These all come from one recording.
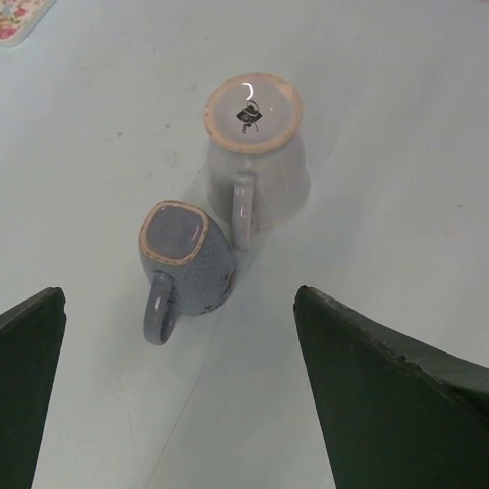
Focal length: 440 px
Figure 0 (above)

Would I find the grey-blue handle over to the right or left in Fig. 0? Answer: left
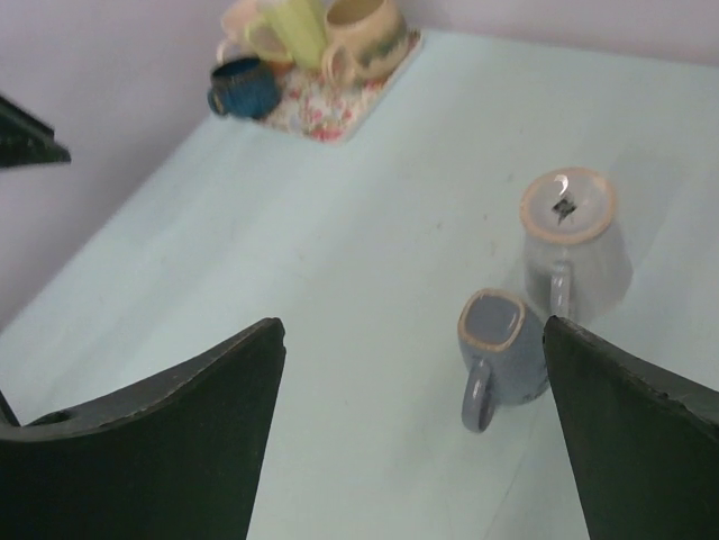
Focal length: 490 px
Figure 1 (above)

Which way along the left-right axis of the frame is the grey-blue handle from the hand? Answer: right
